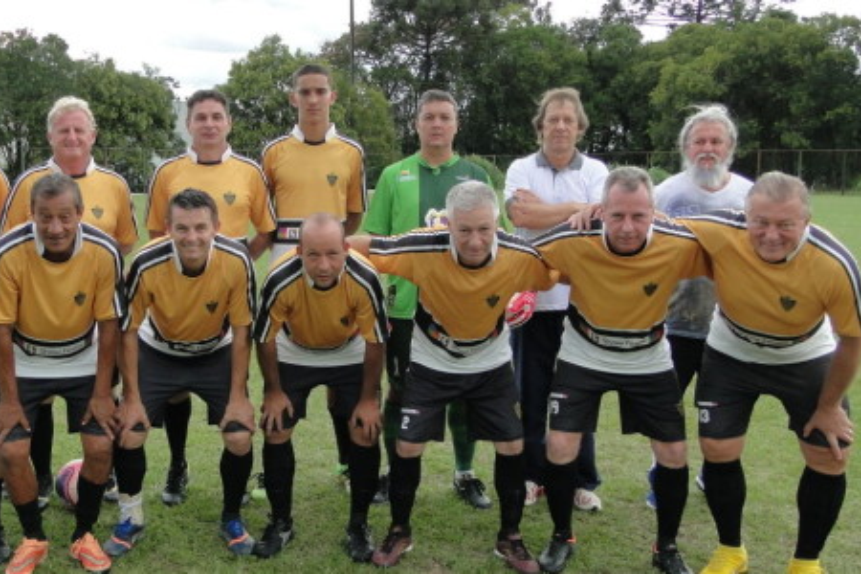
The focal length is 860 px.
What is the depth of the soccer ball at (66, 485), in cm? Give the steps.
Endpoints: (74, 458), (68, 506)
True size ≈ 25.5 cm
Size in the image = √((74 - 68)² + (506 - 458)²) = 48 px
Distance from the camera = focal length × true size / size in the image = 860 × 25.5 / 48 = 456.9 cm
